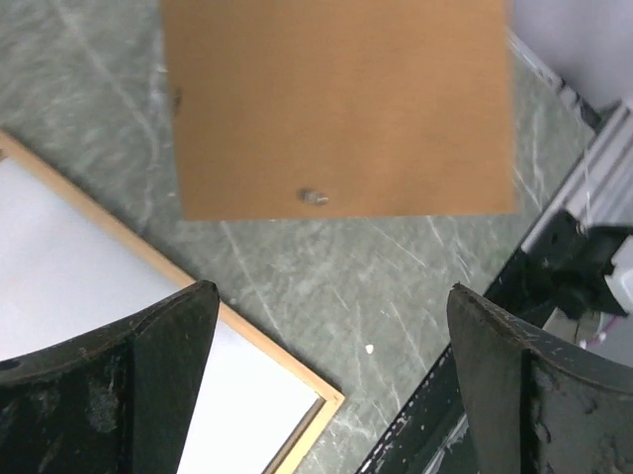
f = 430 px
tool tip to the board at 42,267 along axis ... 0.16 m
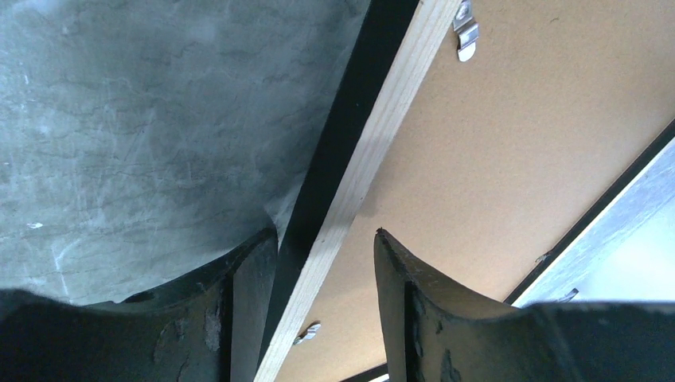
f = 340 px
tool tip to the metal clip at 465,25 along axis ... 0.04 m
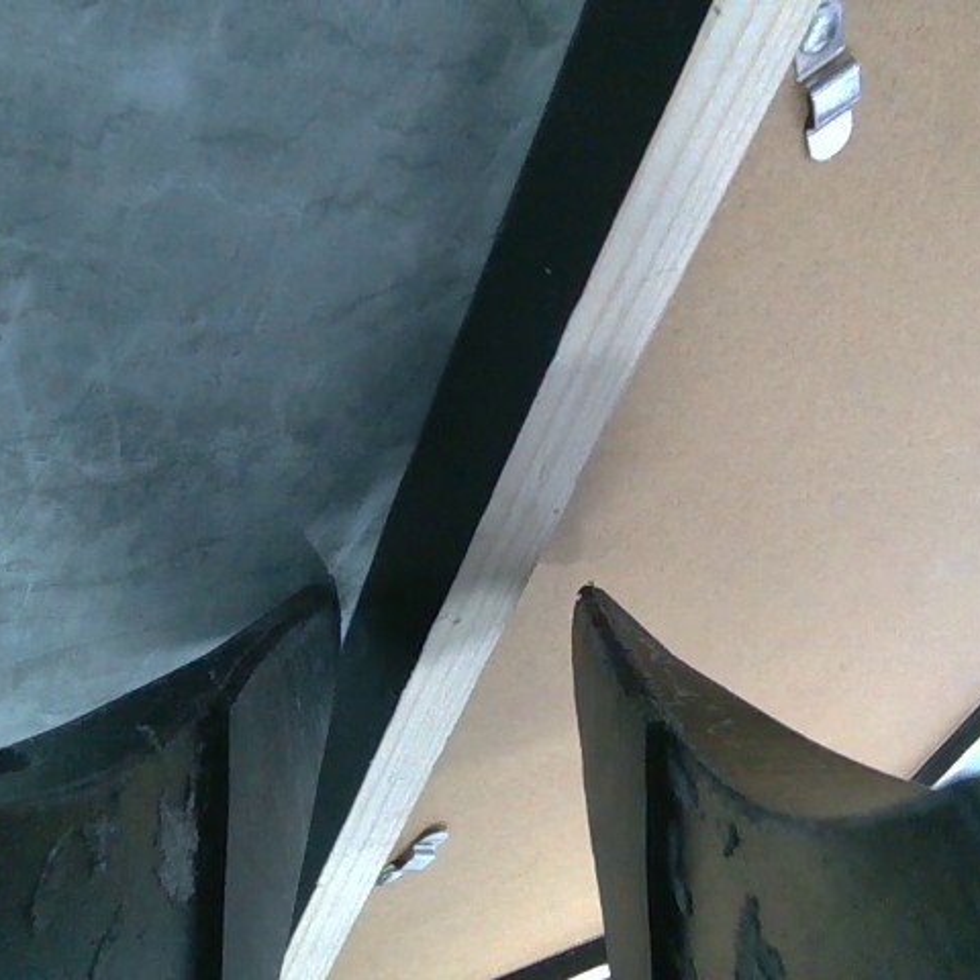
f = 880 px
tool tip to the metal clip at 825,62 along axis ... 0.04 m
